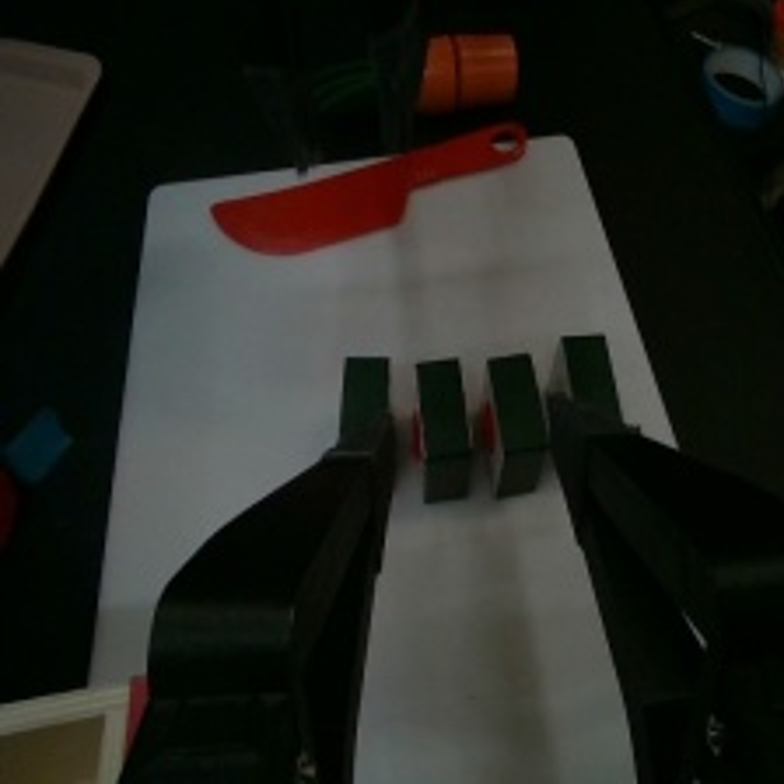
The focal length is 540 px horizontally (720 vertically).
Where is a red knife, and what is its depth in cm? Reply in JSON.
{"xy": [355, 208], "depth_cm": 30.8}
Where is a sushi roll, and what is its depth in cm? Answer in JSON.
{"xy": [516, 414], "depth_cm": 21.8}
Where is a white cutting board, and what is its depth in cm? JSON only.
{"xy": [250, 348], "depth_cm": 26.9}
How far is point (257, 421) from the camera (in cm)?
25.3
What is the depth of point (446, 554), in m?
0.232
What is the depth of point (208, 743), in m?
0.067
